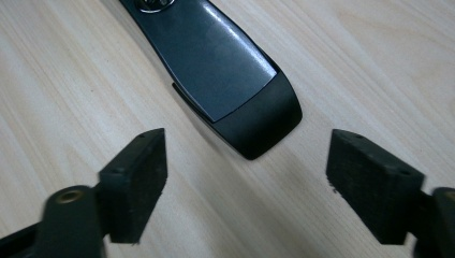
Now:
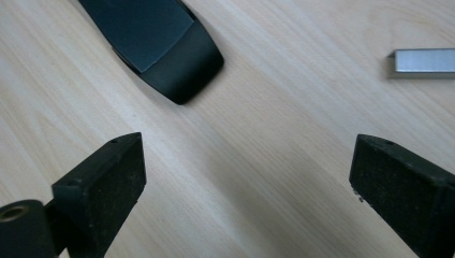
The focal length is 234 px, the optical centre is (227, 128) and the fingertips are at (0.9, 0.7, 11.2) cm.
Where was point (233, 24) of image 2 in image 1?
[308, 76]
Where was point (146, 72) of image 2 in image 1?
[219, 121]
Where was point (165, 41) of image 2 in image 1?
[243, 89]
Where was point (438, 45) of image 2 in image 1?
out of view
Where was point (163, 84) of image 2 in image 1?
[234, 135]
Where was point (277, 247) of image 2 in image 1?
out of view
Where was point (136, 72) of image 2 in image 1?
[207, 120]
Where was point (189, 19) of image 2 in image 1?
[272, 70]
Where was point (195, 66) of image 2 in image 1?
[274, 119]
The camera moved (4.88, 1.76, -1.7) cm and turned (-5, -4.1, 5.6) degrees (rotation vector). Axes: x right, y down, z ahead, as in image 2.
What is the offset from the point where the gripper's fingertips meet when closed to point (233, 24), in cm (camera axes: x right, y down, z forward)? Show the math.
Same point in image 1: (308, 76)
Lens distortion: small
With the camera's turn undone = (308, 76) rotated by (5, 4.1, -5.6) degrees = (323, 43)
Shift in x = 323 - 233 = 90 px
Pixels from centre = 323 - 227 = 96 px
Depth = (focal length · move right - pixels from centre · move ahead) / shift = (234 · 4.88 - 96 · (-1.7)) / 90 = (1141.92 - (-163.2)) / 90 = 1305.12 / 90 = 14.5 cm
Right of the camera = (x - centre x) · depth / focal length = (233 - 227) · 14.5 / 234 = 0.4 cm
Down from the camera = (y - centre y) · depth / focal length = (24 - 128) · 14.5 / 234 = -6.4 cm
From the fingertips = (right, down, depth) - fingertips = (0.4, -6.4, 14.5) - (0.9, 0.7, 11.2) = (-0.5, -7.1, 3.3) cm
If I closed now, would that point be between the fingertips? no
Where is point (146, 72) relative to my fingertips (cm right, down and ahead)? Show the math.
Same point in image 1: (219, 121)
Lens distortion: small
With the camera's turn undone = (219, 121) rotated by (5, 4.1, -5.6) degrees = (234, 100)
Shift in x = 234 - 146 = 88 px
Pixels from centre = 234 - 227 = 7 px
Depth = (focal length · move right - pixels from centre · move ahead) / shift = (234 · 4.88 - 7 · (-1.7)) / 88 = (1141.92 - (-11.9)) / 88 = 1153.82 / 88 = 13.1 cm
Right of the camera = (x - centre x) · depth / focal length = (146 - 227) · 13.1 / 234 = -4.5 cm
Down from the camera = (y - centre y) · depth / focal length = (72 - 128) · 13.1 / 234 = -3.1 cm
From the fingertips = (right, down, depth) - fingertips = (-4.5, -3.1, 13.1) - (0.9, 0.7, 11.2) = (-5.4, -3.8, 1.9) cm
If I closed now, would that point be between the fingertips? no
